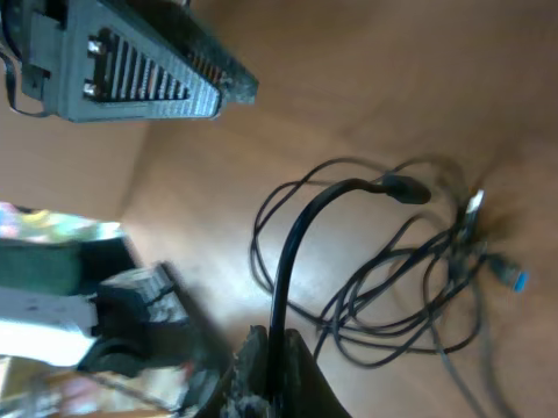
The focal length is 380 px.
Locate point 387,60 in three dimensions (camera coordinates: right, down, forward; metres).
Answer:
(0.115, -0.157, 0.398)

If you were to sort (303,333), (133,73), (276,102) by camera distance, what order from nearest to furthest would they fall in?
(133,73)
(303,333)
(276,102)

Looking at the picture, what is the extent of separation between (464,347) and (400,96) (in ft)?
0.777

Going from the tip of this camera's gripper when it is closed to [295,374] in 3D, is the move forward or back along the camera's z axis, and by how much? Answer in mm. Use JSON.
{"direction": "back", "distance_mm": 27}

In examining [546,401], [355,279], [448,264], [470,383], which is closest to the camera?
[546,401]

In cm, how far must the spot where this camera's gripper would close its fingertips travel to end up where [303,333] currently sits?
32.3

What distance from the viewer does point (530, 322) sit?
0.830 feet

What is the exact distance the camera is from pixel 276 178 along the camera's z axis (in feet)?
1.630

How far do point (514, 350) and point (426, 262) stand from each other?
8.8 cm

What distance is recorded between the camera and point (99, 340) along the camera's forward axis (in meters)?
0.418

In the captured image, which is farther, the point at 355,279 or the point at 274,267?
the point at 274,267

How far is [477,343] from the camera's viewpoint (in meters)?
0.275

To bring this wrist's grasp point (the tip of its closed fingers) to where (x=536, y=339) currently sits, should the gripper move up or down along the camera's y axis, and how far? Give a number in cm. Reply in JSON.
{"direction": "down", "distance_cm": 5.2}

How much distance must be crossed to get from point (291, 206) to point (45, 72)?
1.023 feet

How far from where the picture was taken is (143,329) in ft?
1.587

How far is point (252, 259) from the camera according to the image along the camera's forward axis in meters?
0.496

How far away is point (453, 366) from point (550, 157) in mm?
168

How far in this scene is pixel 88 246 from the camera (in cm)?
141.2

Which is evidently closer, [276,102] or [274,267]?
[274,267]

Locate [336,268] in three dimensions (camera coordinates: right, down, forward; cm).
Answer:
(5.9, 6.1, 38.8)

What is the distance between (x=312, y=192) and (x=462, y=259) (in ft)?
0.617

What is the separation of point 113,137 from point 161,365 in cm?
62.4

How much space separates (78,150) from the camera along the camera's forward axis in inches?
34.84

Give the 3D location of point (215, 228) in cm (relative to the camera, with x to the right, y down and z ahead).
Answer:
(-9.8, 3.0, 58.4)

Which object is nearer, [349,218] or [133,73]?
[133,73]

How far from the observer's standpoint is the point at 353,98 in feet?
1.386

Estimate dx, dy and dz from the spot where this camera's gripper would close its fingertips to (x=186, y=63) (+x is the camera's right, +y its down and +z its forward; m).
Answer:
(-0.047, -0.108, 0.096)
